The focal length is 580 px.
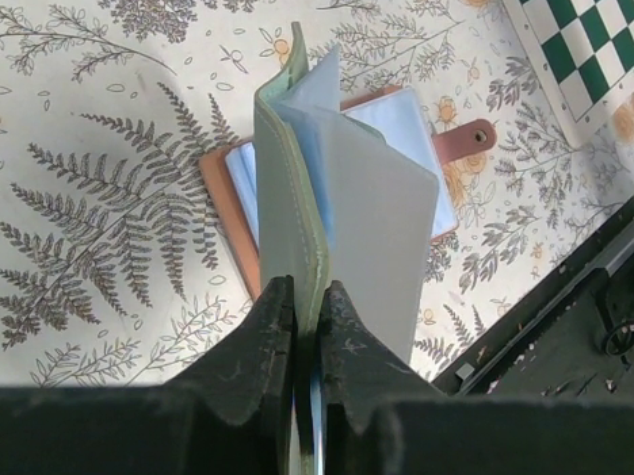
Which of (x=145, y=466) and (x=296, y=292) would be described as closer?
(x=145, y=466)

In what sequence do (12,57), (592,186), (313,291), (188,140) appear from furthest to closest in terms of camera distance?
(592,186) > (188,140) > (12,57) > (313,291)

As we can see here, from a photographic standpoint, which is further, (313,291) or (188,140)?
(188,140)

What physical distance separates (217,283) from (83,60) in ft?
0.421

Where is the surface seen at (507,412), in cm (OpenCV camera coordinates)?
(1.1, 1.0, 3.4)

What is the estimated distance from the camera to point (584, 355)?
18.57 inches

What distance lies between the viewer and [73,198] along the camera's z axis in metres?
0.269

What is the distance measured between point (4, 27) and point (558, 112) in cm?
41.6

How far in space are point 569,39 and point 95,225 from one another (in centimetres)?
44.0

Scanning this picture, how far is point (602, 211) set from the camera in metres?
0.512

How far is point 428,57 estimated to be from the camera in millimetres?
409

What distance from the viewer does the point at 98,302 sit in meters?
0.271

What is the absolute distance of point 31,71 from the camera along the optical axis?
26.3 cm

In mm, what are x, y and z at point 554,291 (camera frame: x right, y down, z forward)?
(190, 43, 466)

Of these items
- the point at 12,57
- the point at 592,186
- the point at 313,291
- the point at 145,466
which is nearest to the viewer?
the point at 145,466

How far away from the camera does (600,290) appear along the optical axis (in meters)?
0.488

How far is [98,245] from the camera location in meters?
0.273

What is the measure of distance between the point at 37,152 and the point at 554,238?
0.383 m

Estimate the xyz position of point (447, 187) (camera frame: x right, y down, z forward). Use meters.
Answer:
(0.091, -0.035, 0.406)

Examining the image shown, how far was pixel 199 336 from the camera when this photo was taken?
29.6cm

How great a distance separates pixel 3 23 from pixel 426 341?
29.6cm

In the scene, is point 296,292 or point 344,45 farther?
point 344,45

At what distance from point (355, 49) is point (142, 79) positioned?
145 millimetres
